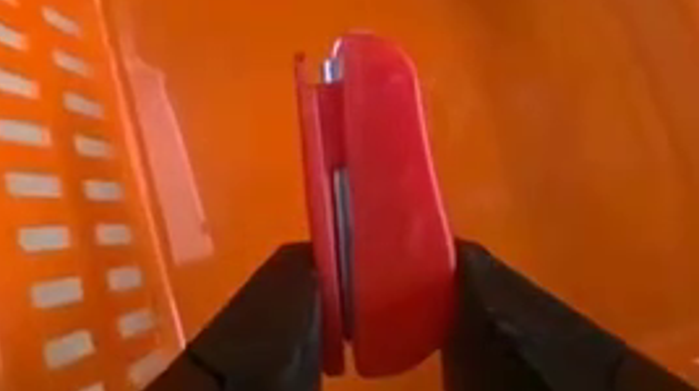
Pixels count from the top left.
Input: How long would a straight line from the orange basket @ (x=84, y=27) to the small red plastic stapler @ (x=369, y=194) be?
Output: About 6.9cm.
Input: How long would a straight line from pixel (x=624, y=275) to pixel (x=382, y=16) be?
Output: About 6.2cm.
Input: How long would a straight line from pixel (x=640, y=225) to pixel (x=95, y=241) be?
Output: About 9.2cm.
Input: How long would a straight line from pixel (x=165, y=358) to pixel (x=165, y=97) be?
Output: About 4.4cm.
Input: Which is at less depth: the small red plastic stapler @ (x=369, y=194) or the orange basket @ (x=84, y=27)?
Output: The small red plastic stapler.
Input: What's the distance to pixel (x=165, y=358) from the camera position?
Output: About 13.9cm.
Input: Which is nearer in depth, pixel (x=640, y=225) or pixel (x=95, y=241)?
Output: Pixel (x=95, y=241).
